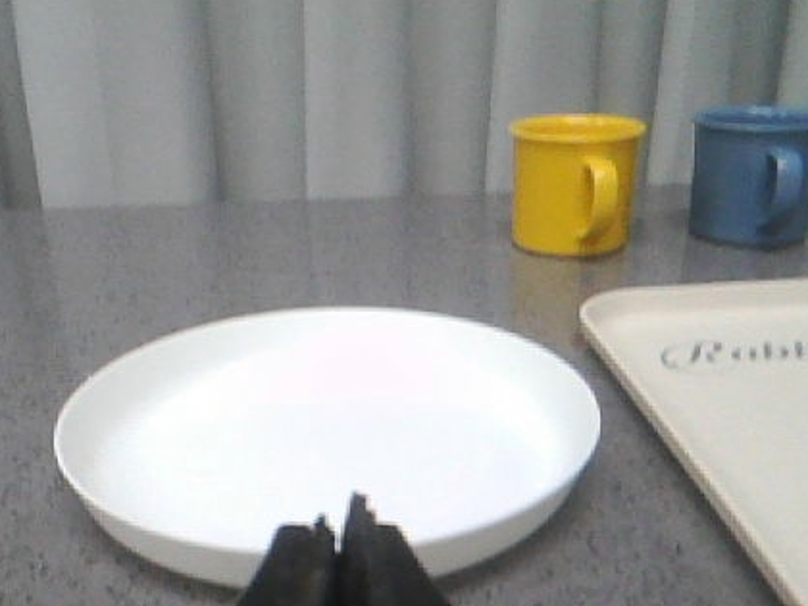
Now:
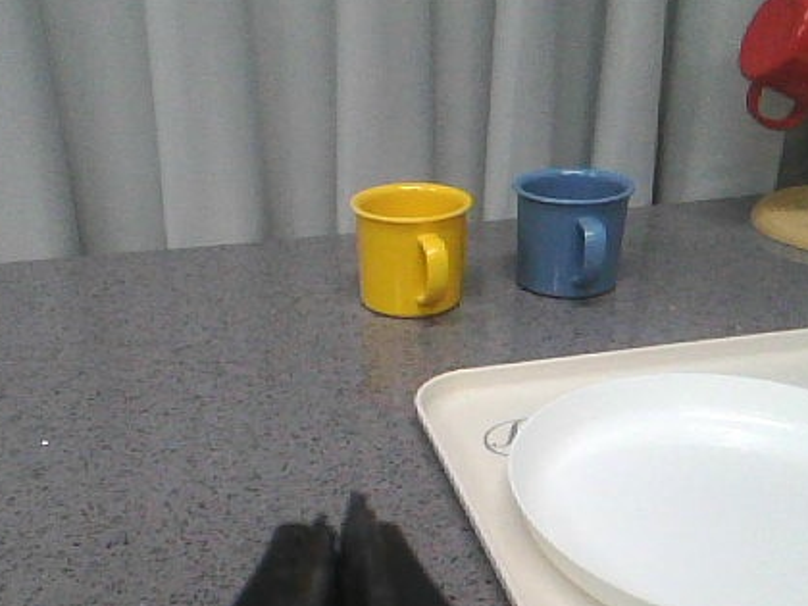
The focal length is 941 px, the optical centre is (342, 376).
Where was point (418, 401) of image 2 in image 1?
[583, 315]
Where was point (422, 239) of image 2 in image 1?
[589, 161]
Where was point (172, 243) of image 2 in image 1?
[312, 194]
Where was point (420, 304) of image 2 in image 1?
[581, 240]
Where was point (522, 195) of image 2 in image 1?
[704, 126]
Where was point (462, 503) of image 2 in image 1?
[642, 404]
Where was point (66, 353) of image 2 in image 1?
[199, 273]
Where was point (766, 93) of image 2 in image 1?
out of view
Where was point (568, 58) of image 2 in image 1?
[752, 7]
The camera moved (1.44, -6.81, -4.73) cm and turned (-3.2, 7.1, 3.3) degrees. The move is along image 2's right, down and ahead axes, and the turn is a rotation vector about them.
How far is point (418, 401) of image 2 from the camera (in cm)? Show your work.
In image 1: (583, 315)
Lens distortion: small
Without the rotation = (583, 315) rotated by (3.2, -7.1, -3.3) degrees = (458, 254)
Parallax in y = 254 − 401 = -147 px
Pixels from centre = 254 − 376 = -122 px
Depth = (focal length × move down − pixels from centre × move ahead) ÷ parallax = (941 × (-6.81) − (-122) × (-4.73)) ÷ (-147) = (-6408.21 − 577.06) ÷ (-147) = -6985.27 ÷ (-147) = 47.5 cm
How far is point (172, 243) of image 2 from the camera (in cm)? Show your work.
In image 1: (312, 194)
Lens distortion: small
Without the rotation = (312, 194) rotated by (3.2, -7.1, -3.3) degrees = (181, 142)
Parallax in y = 142 − 243 = -101 px
Pixels from centre = 142 − 376 = -234 px
Depth = (focal length × move down − pixels from centre × move ahead) ÷ parallax = (941 × (-6.81) − (-234) × (-4.73)) ÷ (-101) = (-6408.21 − 1106.82) ÷ (-101) = -7515.03 ÷ (-101) = 74.4 cm
